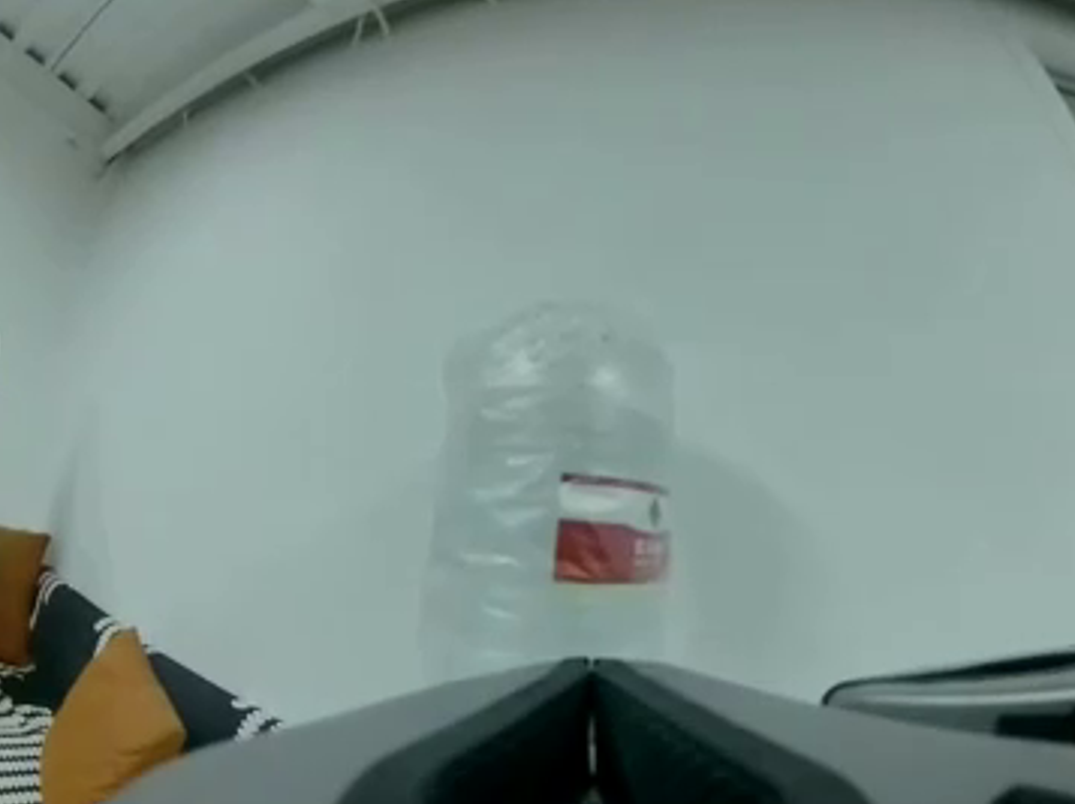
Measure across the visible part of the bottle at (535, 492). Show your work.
Actual span ≈ 22.8 cm
Edge pixels: (440, 490), (666, 496)
Span in pixels = √((666 − 440)² + (496 − 490)²) = 226 px
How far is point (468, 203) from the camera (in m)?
0.902
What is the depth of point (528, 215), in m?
0.856
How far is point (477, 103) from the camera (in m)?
0.985
